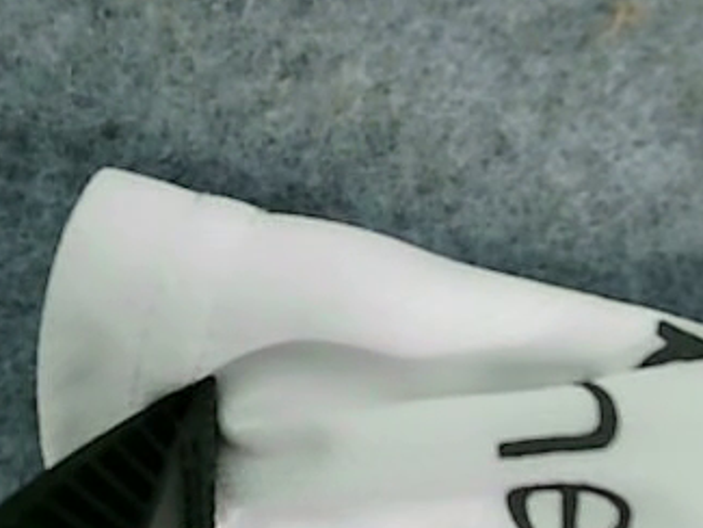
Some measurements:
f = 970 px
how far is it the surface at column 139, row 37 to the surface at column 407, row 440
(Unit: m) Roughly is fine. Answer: about 0.06 meters
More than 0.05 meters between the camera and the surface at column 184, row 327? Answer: yes
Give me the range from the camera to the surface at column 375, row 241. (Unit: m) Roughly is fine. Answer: about 0.12 meters
